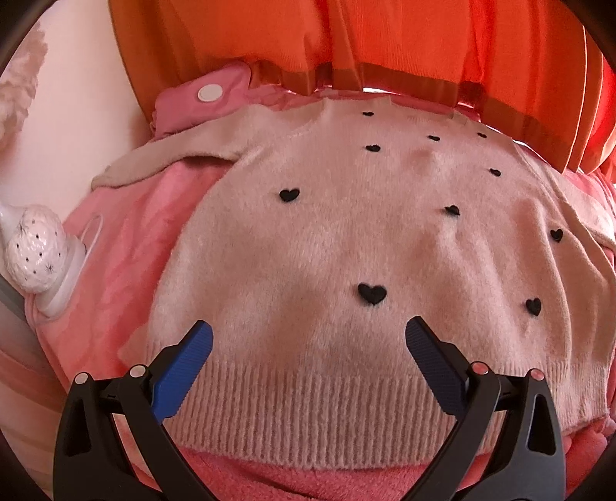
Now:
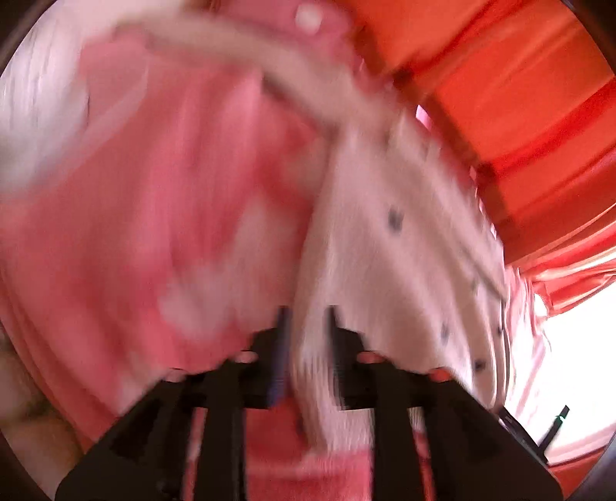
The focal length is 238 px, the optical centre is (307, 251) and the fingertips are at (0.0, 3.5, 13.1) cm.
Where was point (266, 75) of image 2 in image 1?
[185, 157]
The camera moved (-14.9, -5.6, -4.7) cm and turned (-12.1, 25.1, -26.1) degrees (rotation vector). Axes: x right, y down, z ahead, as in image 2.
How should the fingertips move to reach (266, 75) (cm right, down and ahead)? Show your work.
Same point in image 1: (185, 157)
Lens distortion: too large to triangulate
Estimated depth ≈ 21.7 cm
Right of the camera ≈ -4.7 cm
Down from the camera ≈ -20.5 cm
Offset = (right, down, depth) - fingertips = (-4.7, -20.5, 21.7) - (0.0, 3.5, 13.1) = (-4.7, -24.0, 8.6) cm
Would closing now pinch that exact spot? no
